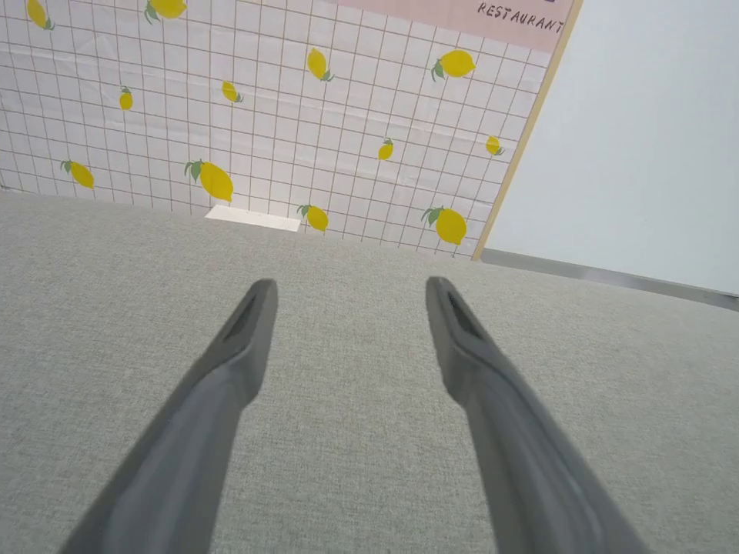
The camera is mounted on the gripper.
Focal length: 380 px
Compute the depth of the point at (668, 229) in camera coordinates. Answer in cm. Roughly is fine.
120 centimetres.
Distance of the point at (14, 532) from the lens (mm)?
Its depth is about 151 millimetres.
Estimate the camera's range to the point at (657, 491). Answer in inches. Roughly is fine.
Somewhere near 10 inches.
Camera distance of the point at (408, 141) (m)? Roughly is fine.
Looks like 0.87 metres.
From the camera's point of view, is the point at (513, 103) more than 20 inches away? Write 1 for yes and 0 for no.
1
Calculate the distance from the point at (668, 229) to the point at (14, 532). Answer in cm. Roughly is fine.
It's about 152 centimetres.
